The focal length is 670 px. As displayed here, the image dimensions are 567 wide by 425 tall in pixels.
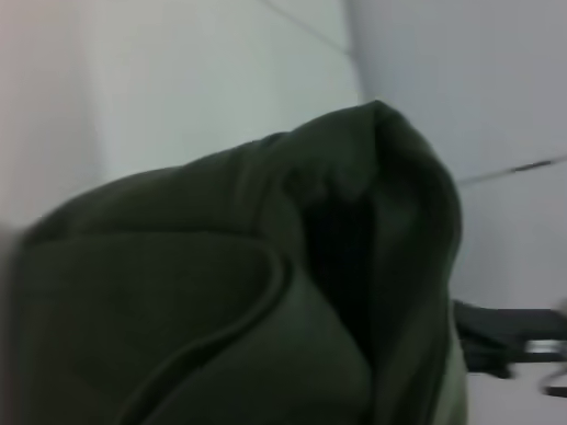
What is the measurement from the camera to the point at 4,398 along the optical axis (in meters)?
0.282

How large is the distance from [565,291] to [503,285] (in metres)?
0.064

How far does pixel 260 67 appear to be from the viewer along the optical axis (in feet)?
2.036

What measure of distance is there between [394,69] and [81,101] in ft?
1.757

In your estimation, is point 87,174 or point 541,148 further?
point 541,148

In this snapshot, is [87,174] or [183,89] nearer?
[87,174]

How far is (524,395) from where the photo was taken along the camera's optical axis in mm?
838

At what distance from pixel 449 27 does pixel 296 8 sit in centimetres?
19.1

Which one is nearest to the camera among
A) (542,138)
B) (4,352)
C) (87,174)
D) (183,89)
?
(4,352)

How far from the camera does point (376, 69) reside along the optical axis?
847 millimetres

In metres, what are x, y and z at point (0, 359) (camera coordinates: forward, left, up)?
(0.287, 0.122, -0.064)

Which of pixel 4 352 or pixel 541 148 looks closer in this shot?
pixel 4 352

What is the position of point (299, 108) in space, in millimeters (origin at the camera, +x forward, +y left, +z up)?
(690, -17, 107)

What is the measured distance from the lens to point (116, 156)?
1.299ft

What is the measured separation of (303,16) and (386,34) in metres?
0.133

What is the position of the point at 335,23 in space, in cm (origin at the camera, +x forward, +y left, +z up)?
(86.8, -6.6, 24.4)

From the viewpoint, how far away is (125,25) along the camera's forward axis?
43.5 cm

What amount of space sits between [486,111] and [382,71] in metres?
0.139

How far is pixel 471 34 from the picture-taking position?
0.793m

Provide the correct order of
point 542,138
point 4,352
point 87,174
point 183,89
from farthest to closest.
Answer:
point 542,138, point 183,89, point 87,174, point 4,352

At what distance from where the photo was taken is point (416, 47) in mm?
824

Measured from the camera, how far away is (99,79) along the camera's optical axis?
0.397 metres

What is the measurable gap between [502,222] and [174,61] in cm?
46.0
